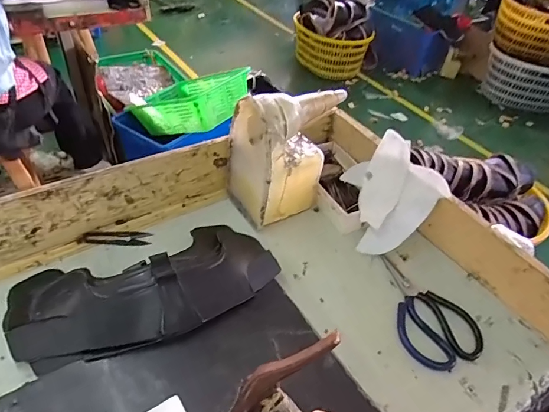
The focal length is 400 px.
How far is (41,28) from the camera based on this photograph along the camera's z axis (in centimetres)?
125.7

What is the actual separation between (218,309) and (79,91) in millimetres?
1645

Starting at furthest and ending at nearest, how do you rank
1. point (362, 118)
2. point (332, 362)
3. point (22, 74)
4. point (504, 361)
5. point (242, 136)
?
point (362, 118) → point (22, 74) → point (242, 136) → point (504, 361) → point (332, 362)

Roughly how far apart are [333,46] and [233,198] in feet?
7.595

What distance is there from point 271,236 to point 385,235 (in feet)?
0.588

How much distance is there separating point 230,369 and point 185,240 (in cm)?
21.4

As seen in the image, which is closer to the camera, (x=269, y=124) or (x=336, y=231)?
(x=269, y=124)

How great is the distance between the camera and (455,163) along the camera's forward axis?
150.8 centimetres

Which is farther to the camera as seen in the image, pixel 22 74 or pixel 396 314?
pixel 22 74

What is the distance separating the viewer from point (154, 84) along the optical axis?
1.978 metres

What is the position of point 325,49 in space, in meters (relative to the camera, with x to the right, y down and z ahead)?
(0.349, -1.071, 2.708)

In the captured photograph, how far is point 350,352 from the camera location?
0.503 metres

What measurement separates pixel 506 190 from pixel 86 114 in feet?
5.865

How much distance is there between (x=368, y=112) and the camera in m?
2.534

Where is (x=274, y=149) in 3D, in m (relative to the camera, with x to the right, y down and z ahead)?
(0.000, -0.080, 0.560)

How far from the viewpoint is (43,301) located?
1.597 ft

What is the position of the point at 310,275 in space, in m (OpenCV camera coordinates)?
(0.054, 0.103, 0.586)

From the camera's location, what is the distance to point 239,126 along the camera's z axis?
1.982 ft

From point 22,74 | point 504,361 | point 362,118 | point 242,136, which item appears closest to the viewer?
point 504,361

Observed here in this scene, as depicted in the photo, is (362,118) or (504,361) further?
(362,118)

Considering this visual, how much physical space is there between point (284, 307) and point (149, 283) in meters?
0.170

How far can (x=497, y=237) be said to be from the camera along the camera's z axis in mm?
554

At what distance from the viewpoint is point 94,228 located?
2.003 ft
